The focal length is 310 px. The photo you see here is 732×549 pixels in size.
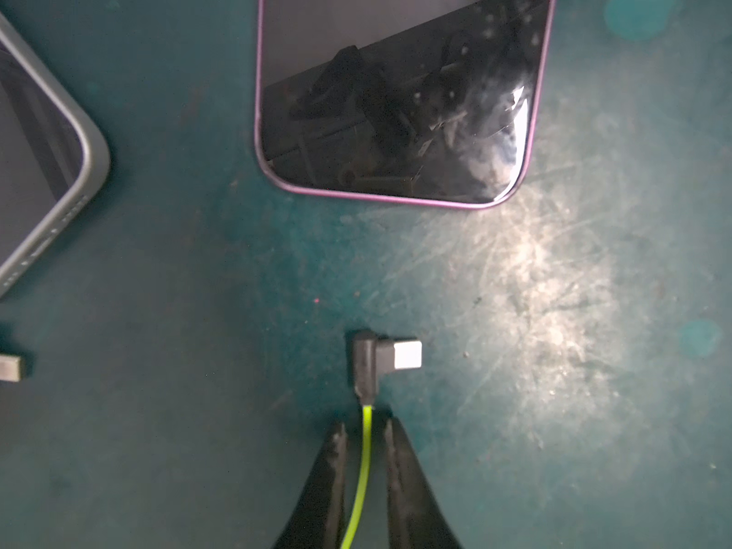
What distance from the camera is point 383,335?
9.0 cm

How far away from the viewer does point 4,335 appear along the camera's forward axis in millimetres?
94

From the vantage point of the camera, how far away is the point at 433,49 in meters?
0.075

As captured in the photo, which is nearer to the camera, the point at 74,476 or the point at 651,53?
the point at 651,53

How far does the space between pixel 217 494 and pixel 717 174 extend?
0.169 meters

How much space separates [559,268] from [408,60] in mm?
66

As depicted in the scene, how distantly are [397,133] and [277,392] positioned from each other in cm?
7.8

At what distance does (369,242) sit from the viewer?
0.086m

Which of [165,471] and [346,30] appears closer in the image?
[346,30]

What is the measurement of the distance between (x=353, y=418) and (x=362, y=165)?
6.9 cm

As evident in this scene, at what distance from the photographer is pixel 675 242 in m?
0.084

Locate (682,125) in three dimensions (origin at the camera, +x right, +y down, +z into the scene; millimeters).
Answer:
(83, -37, 79)

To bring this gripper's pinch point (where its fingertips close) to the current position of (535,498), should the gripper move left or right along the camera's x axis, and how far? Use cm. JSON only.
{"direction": "right", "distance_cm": 5.2}

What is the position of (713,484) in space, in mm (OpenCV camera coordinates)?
(105, 59, 94)

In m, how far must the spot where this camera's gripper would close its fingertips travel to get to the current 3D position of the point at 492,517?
0.046

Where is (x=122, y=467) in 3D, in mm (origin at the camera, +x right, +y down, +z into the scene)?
(-78, 58, 100)

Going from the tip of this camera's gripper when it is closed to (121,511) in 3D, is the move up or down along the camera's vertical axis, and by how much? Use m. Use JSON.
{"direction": "down", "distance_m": 0.025}

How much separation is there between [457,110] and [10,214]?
12.7 cm

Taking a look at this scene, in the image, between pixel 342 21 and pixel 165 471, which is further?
pixel 165 471

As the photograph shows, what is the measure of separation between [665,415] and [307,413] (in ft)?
0.349

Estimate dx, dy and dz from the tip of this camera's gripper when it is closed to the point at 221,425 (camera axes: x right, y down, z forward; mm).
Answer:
(-45, -4, 0)

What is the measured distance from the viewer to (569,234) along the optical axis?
8.4 centimetres

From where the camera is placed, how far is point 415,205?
0.083 metres

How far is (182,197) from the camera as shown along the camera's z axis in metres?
0.086

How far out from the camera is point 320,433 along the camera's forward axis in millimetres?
96
